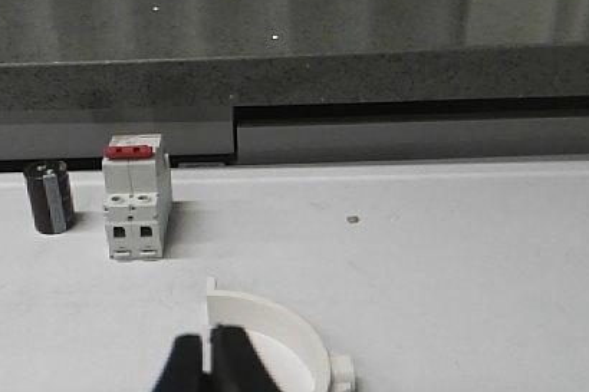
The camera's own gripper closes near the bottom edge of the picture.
Question: How far do I shift left or right to line up with the black cylinder at <45, 177>?
Answer: 4.5 in to the left.

Question: Robot, how far forward along the gripper's pointing direction is the black cylinder at <45, 177> from your fingertips?
Answer: Approx. 14.2 in.

